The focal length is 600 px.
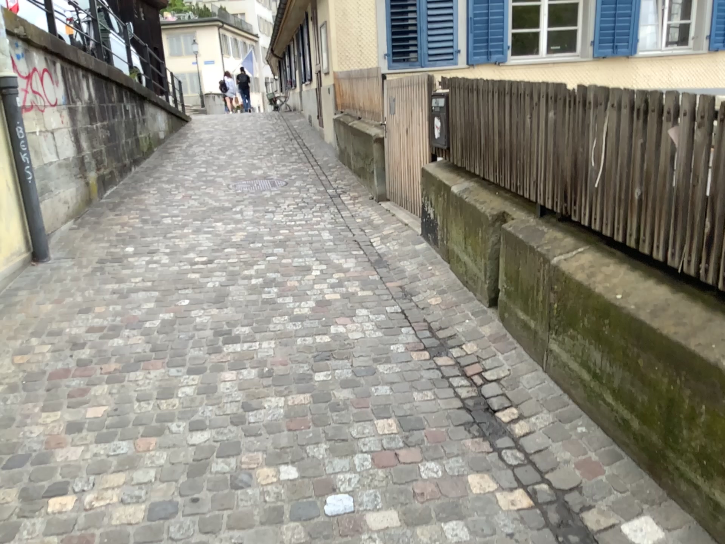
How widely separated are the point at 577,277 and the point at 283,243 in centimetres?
299

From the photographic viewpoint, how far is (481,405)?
2596mm

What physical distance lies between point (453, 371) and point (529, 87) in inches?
56.1

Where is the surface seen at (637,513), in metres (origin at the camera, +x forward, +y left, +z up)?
(1.94, -0.91, -0.78)

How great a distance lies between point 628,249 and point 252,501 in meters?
1.75

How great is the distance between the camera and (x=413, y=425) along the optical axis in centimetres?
249

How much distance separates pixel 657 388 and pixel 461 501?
755mm

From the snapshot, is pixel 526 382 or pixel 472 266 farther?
pixel 472 266

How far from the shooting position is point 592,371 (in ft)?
7.68

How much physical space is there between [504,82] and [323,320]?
1.66m

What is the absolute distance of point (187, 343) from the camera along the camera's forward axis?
3268 millimetres

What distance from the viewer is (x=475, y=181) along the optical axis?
3.87 m

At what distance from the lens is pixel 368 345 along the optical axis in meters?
3.19

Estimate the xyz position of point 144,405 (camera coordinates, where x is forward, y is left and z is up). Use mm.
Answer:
(2678, 949, -595)

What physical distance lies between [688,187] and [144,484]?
2.14m

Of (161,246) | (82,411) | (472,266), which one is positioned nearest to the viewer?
(82,411)

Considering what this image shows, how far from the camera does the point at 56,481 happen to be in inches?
86.6

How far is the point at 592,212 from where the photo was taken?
250 centimetres

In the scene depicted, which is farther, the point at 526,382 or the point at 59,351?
the point at 59,351

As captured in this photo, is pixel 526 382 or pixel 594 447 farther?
pixel 526 382

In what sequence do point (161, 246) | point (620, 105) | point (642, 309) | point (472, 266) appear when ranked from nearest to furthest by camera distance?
point (642, 309), point (620, 105), point (472, 266), point (161, 246)

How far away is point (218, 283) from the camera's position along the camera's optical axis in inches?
163

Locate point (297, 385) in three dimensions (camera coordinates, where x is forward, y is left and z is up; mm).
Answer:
(2809, 277, -531)
